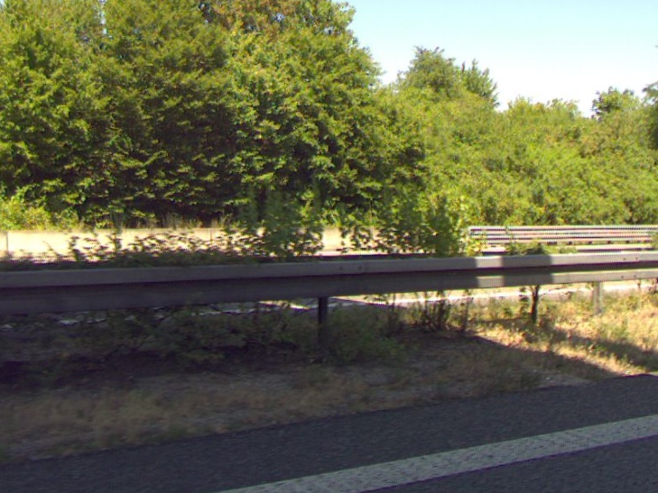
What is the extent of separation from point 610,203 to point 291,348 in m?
40.6

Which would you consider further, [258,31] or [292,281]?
[258,31]

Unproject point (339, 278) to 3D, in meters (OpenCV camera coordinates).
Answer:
(0.07, 0.26, 8.11)

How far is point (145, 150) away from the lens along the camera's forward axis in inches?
1329

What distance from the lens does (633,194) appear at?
156ft

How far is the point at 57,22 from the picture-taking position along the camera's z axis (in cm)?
3203

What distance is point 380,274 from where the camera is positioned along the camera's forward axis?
841cm

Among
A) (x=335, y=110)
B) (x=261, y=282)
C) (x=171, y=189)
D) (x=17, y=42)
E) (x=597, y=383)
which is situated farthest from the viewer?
(x=335, y=110)

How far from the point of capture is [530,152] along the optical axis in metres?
44.4

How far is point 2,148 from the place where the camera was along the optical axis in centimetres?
2881

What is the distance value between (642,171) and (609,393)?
44893 millimetres

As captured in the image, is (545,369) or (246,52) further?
(246,52)

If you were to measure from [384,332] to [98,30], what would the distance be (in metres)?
28.9

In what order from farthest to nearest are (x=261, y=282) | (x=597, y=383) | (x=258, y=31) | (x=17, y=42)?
1. (x=258, y=31)
2. (x=17, y=42)
3. (x=261, y=282)
4. (x=597, y=383)

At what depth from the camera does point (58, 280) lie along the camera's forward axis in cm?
647

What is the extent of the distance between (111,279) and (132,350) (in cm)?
71

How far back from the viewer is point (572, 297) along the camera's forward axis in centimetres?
993

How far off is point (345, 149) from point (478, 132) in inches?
444

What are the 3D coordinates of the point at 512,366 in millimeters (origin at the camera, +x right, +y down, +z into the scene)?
(1383, 886, 7401)

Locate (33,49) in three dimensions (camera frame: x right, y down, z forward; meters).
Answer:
(-10.18, -6.56, 29.24)

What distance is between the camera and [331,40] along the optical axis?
3815cm

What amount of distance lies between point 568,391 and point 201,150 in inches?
1087

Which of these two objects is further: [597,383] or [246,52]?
[246,52]
